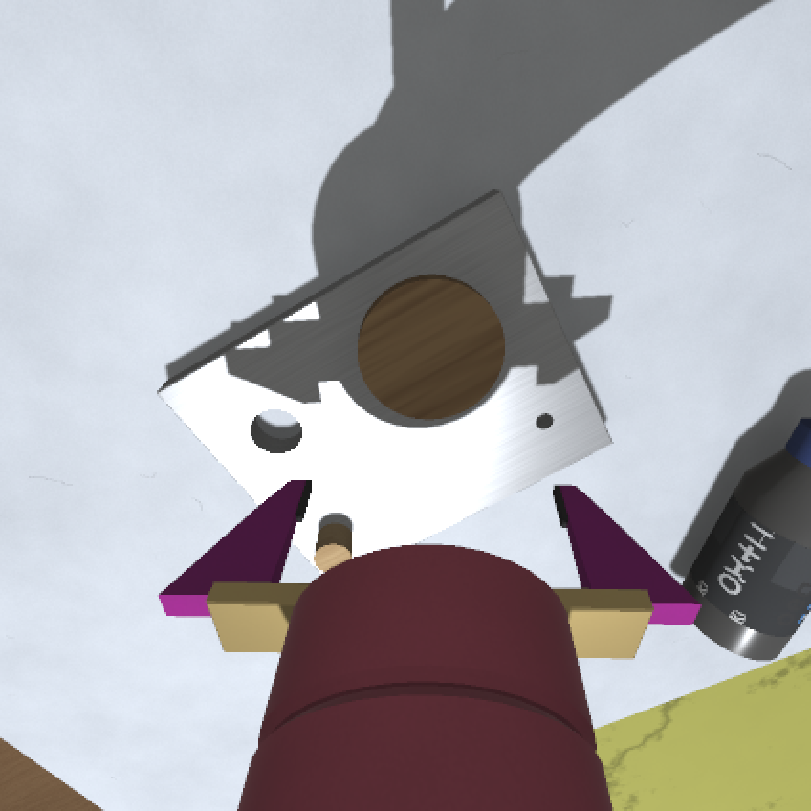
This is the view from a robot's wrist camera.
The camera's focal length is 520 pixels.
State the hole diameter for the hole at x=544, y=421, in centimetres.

0.7

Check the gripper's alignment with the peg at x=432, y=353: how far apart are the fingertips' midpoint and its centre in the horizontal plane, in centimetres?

3.4

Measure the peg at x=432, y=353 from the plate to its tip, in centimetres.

0.7

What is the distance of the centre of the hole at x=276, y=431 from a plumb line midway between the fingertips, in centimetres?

5.4

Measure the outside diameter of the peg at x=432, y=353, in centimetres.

5.1

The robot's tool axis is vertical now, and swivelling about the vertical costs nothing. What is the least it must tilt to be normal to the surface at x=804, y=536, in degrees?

34

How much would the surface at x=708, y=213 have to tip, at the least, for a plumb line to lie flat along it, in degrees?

90

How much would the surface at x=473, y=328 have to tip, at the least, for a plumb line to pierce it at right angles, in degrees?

0

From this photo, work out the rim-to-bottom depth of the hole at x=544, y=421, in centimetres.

0.8

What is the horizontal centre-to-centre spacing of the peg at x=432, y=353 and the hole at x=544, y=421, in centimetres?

5.5

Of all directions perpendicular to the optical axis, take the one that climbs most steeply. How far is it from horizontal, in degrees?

26

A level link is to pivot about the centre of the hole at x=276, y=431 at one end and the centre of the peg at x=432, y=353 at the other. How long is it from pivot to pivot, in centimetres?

6.4

